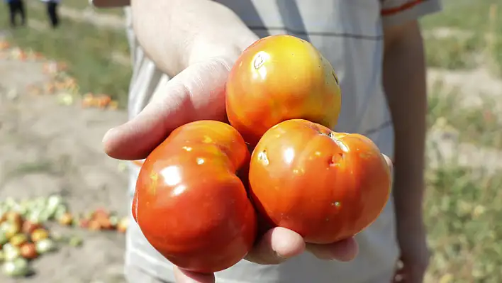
1. please estimate depth for the orange tomato with blemish seen at (x=197, y=197)
46.9 cm
2. Pixel (x=286, y=93) is how far from the camera?
50.8 cm
3. what depth is pixel (x=213, y=47) at
55.1 cm
4. How far does the camera sit from pixel (x=240, y=107)?
51.4 cm
5. What's the straight distance from pixel (x=286, y=93) over to the orange tomato with blemish seen at (x=197, y=197)?
8.9 cm
6. Pixel (x=154, y=116) to pixel (x=213, y=47), how far?
8.8 cm
